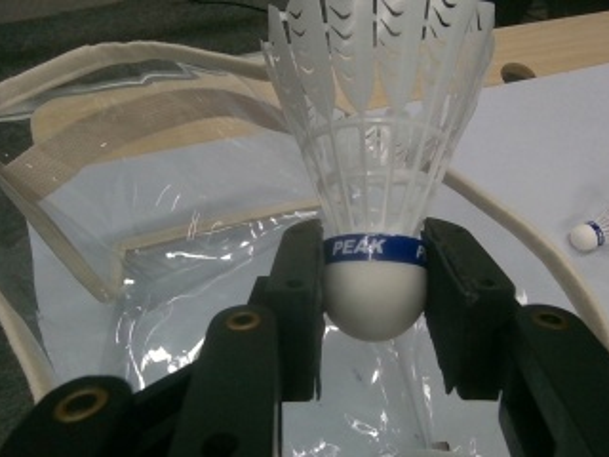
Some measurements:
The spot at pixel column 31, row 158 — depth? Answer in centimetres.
23.3 centimetres.
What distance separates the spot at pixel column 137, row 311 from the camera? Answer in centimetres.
33.3 centimetres.
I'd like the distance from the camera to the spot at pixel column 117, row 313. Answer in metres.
0.331 metres.
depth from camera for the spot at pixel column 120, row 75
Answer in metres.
0.239 metres.
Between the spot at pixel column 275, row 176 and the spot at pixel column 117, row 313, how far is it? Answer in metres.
0.175 metres.
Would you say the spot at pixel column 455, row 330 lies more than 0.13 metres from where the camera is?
No.
